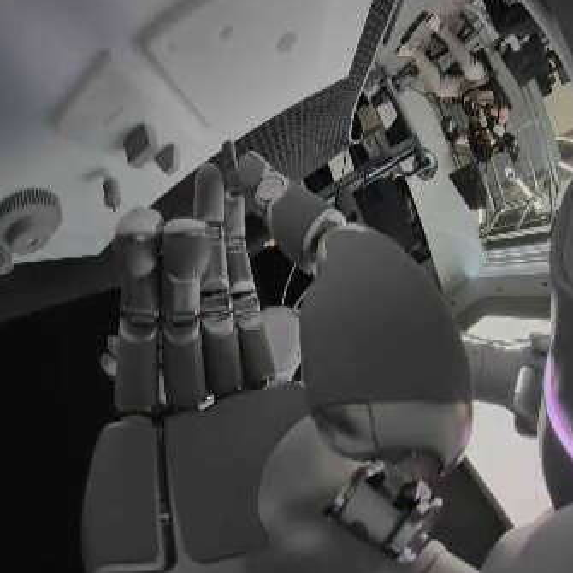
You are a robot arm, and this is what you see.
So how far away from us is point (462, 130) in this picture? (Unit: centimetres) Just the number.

165.2

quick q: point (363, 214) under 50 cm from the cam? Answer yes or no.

No.

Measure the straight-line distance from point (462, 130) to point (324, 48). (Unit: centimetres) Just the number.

250.1

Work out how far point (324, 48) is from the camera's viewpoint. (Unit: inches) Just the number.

5.8

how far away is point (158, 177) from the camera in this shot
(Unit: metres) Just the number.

0.200

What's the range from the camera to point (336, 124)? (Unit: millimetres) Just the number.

338

